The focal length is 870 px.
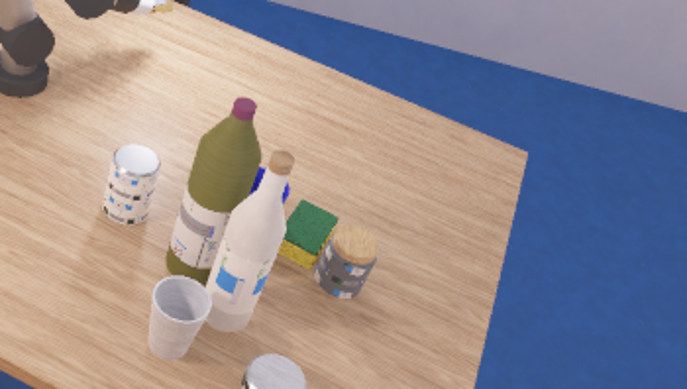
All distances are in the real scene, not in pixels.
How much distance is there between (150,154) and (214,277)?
0.23m

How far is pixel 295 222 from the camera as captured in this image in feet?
4.61

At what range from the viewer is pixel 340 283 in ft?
4.41

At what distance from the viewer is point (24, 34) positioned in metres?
1.38

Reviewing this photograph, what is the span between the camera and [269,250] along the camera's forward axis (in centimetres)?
114.6

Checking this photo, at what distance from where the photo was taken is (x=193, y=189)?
1185 mm

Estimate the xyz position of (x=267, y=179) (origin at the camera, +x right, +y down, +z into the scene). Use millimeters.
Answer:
(-95, -18, 1094)

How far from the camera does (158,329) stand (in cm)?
112.8

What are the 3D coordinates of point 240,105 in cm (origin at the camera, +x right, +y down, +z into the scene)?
(-13.2, -11.5, 112.0)

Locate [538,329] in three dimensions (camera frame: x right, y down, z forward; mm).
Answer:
(591, 418, 2886)

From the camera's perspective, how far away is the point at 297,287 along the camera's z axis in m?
1.36

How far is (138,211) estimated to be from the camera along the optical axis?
1310 millimetres

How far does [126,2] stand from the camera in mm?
1440

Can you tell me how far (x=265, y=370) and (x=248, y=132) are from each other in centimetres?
31.9
